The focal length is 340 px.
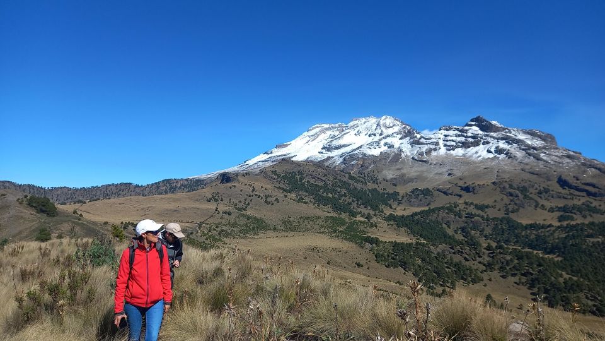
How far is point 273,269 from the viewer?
8812 millimetres

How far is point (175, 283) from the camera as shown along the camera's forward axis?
264 inches

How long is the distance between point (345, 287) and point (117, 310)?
467 cm

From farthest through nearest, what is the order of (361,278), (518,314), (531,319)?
(361,278) > (531,319) > (518,314)

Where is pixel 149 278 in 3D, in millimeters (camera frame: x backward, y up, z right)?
(-4355, -1380, -1952)

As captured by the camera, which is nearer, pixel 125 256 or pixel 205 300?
pixel 125 256

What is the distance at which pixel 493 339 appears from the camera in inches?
172

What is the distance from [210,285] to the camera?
6.99 metres

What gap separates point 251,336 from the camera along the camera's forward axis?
141 inches

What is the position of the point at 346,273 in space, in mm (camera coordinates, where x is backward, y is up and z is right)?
(-37094, -11206, 4832)

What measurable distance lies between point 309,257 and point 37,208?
35568 mm

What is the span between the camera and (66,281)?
632cm

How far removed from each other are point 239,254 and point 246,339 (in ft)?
22.4

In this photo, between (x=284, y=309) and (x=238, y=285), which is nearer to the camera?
(x=284, y=309)

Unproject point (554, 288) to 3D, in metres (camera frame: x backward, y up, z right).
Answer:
(-64.50, -22.35, 47.73)

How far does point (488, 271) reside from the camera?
242 feet

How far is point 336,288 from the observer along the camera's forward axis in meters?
7.00

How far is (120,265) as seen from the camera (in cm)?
434

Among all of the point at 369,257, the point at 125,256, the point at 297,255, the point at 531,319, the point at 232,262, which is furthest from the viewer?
the point at 369,257

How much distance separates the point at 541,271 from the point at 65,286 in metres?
89.9

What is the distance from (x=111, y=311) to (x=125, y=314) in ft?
3.30

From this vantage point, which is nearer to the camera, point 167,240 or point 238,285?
point 167,240

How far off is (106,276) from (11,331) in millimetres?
2465
